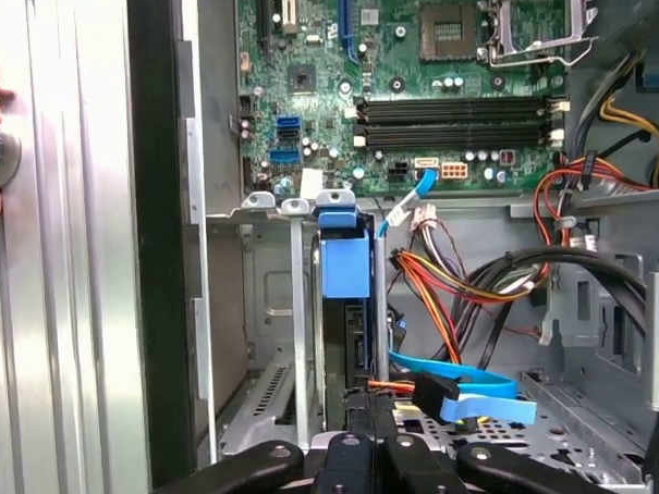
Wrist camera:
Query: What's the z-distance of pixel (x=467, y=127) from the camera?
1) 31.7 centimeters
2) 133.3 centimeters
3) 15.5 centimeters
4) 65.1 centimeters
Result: 1
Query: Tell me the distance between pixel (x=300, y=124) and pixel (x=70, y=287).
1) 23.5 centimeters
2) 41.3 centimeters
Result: 1
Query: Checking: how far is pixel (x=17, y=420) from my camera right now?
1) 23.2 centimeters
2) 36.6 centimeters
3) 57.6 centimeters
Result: 2
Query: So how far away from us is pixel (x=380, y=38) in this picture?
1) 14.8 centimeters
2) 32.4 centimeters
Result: 2
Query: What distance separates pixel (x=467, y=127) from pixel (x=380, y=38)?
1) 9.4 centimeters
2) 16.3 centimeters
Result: 1
